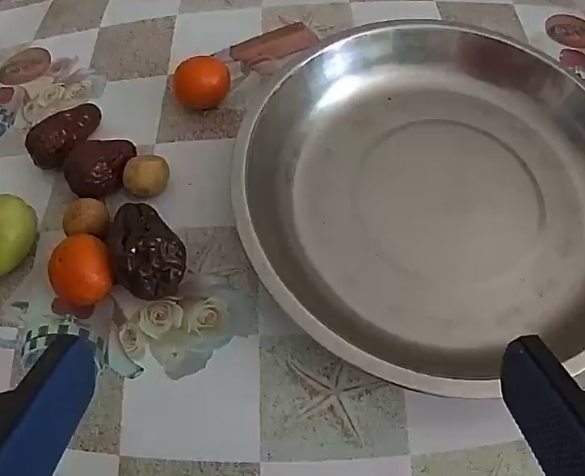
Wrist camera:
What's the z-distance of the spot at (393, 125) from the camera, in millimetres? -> It's about 288 mm away.
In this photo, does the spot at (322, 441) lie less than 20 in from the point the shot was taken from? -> yes
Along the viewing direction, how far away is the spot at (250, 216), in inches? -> 9.0 in.
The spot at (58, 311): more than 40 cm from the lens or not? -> no
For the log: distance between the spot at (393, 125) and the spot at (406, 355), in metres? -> It comes to 0.141 m.
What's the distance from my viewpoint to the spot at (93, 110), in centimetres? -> The spot at (93, 110) sits about 29.1 cm away.
